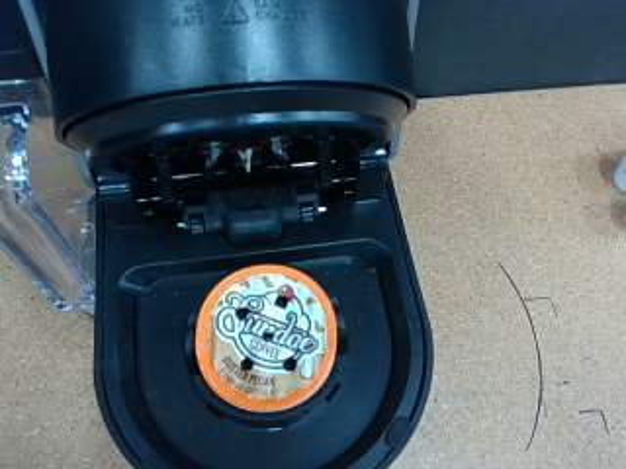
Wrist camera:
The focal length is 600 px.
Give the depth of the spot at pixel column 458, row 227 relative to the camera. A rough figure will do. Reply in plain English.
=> Maybe 22 inches.
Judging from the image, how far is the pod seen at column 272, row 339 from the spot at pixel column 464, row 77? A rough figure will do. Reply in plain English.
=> Just about 18 inches.
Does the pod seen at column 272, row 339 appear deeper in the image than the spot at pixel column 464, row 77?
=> no
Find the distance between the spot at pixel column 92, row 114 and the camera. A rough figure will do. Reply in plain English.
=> 6 inches, roughly.
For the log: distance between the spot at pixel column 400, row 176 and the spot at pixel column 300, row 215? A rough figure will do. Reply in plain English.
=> Approximately 14 inches.
